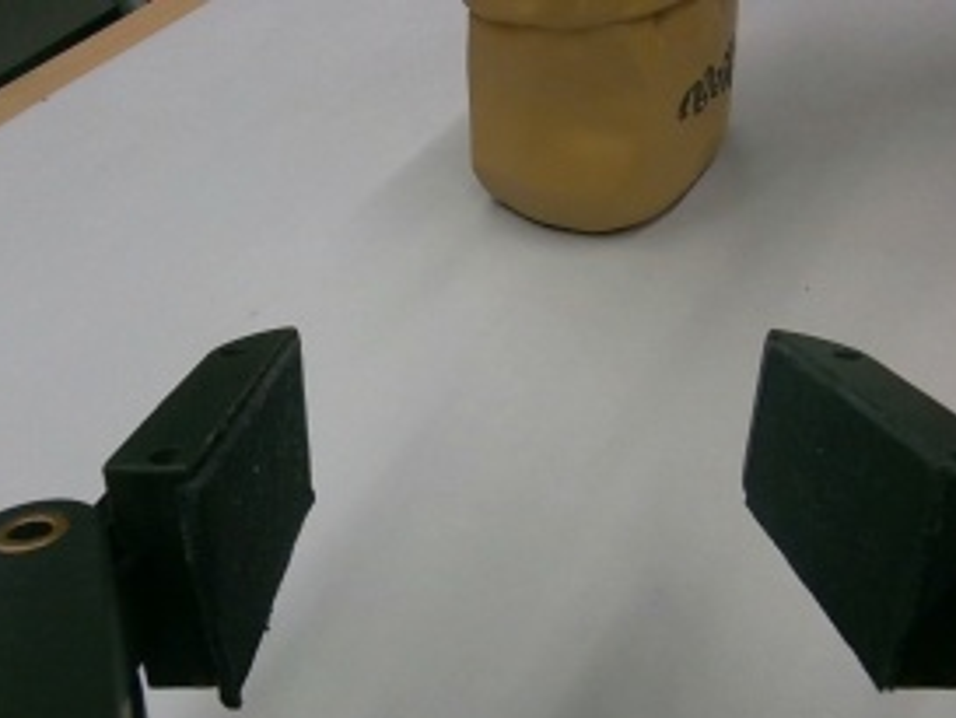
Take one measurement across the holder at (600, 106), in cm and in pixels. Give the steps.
True size ≈ 7.3 cm
Opposite edges: (470, 117), (726, 117)
Apparent size = 726 − 470 = 256 px
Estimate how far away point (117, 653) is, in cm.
5.9
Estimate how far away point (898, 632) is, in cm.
8.1
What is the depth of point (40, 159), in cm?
31.7
